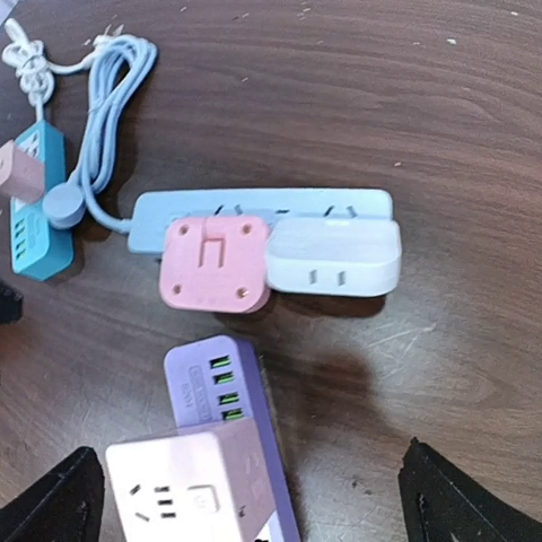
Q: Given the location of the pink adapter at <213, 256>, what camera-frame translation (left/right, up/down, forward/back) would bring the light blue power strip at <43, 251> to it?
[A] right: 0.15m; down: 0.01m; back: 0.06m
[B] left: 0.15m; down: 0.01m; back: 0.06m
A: A
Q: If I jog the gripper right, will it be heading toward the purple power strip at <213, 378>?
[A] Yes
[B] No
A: B
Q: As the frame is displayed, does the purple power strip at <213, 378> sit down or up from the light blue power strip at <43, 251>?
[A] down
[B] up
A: A
